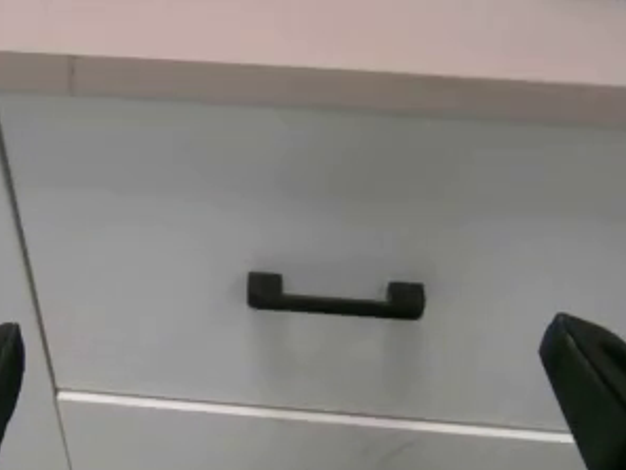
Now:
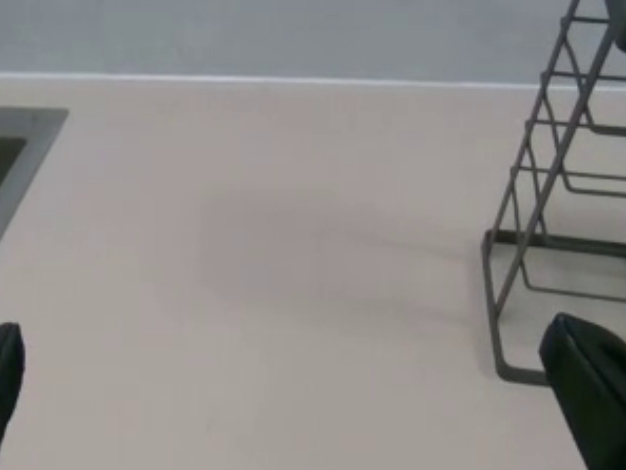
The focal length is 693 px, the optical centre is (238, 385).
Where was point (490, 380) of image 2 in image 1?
out of view
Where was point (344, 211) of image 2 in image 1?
out of view
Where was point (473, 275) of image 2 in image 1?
out of view
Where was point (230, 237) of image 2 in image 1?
out of view
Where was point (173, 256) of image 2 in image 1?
out of view
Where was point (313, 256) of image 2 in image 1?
out of view
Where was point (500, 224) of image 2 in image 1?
out of view
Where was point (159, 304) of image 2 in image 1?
out of view
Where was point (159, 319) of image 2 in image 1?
out of view
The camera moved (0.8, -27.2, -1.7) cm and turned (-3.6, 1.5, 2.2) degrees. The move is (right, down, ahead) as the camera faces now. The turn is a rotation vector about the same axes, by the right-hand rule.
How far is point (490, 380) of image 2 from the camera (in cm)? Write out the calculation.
In image 1: out of view, so can't triangulate
Depth by eye ~ 42.7 cm
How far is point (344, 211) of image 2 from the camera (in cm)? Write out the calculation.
In image 1: out of view, so can't triangulate
Depth by eye ~ 55.9 cm
